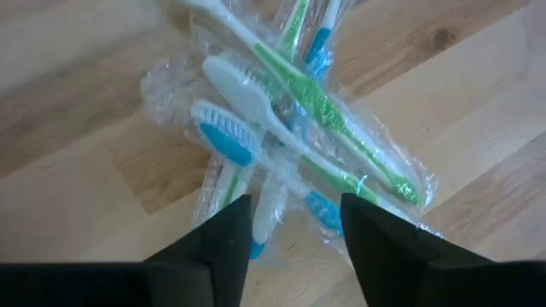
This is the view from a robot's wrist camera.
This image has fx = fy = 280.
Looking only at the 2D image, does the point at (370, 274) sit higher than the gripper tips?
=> no
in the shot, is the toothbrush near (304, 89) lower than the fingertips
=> no
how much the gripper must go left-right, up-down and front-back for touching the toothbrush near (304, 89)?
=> right by 0.2 centimetres, up by 4.2 centimetres, forward by 2.5 centimetres
